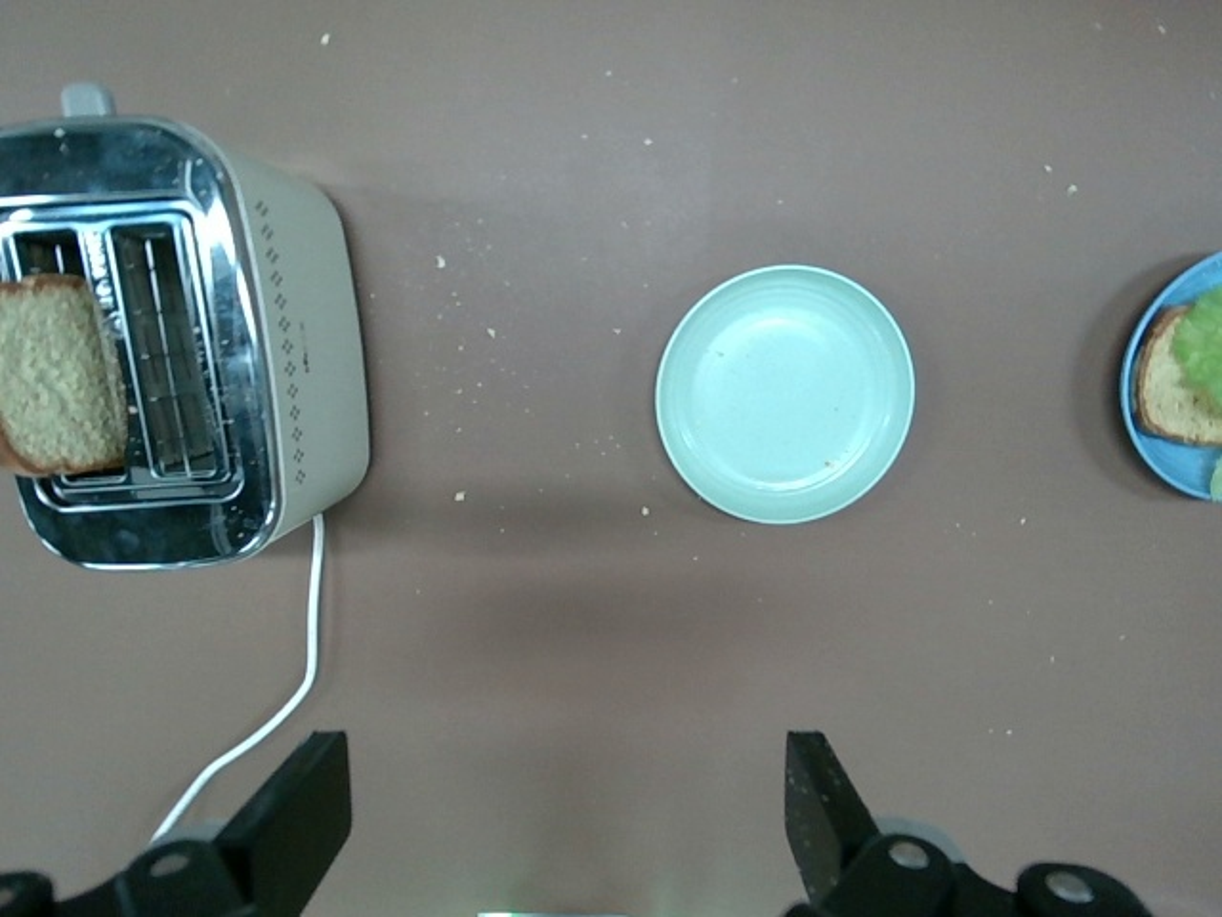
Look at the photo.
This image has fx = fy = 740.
[request] I'd like to know the width of the pale green plate at 787,392.
[reply] About 7.8 inches.
[request] Measure how far the blue plate at 1177,465 and the toaster at 287,365 are from each other.
[reply] About 26.1 inches.
[request] Camera-wise, the blue plate at 1177,465 or the toaster, which is closer?
[reply] The toaster.
